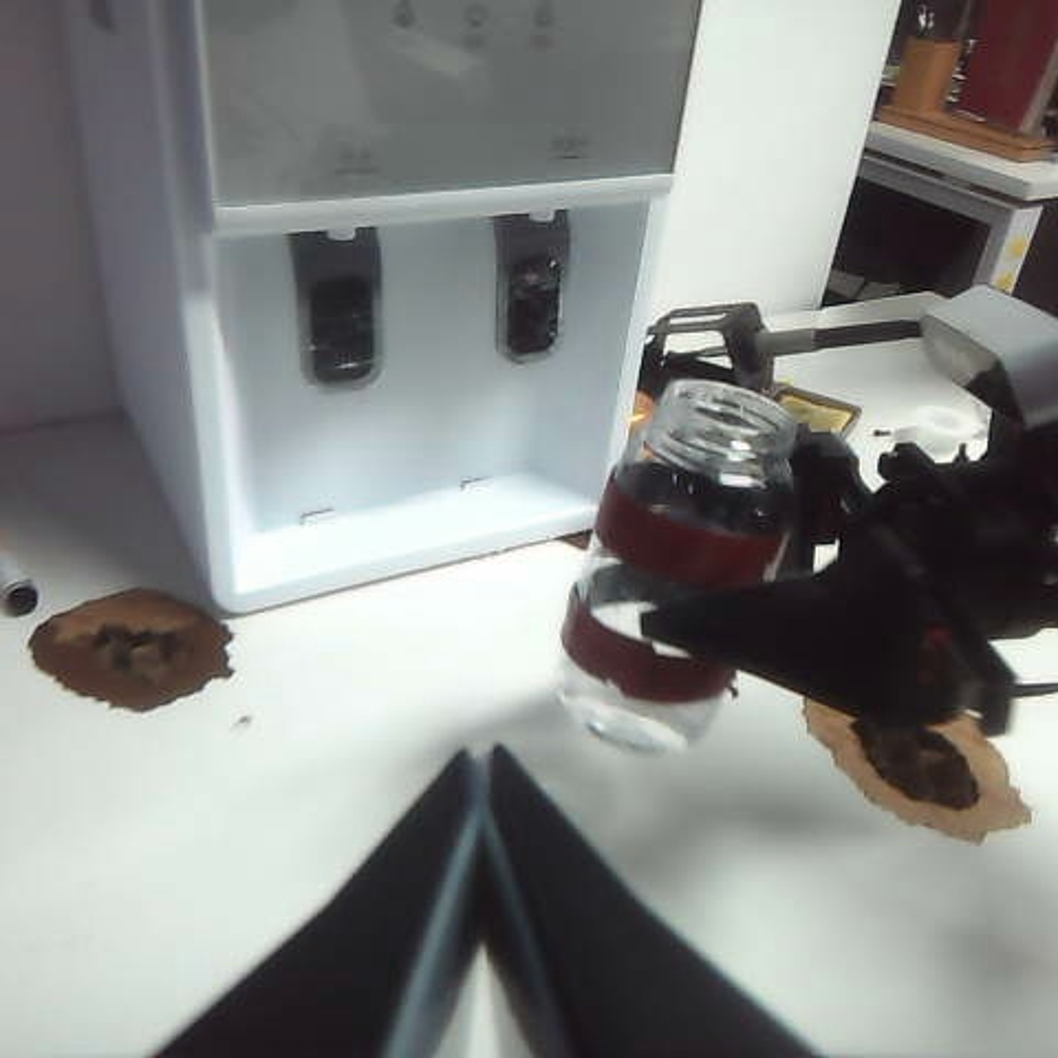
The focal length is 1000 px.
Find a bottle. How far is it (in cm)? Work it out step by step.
Location: (695, 505)
Edges: (619, 743), (738, 387)
Size in pixels = √((738 − 619)² + (743 − 387)²) = 375 px
Real size ≈ 12.9 cm
Distance from the camera = focal length × real size / size in pixels = 1000 × 12.9 / 375 = 34.4 cm
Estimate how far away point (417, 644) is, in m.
0.536
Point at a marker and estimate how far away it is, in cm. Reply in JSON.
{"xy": [14, 589], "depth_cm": 54.1}
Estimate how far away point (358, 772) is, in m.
0.463
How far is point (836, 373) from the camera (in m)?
0.835
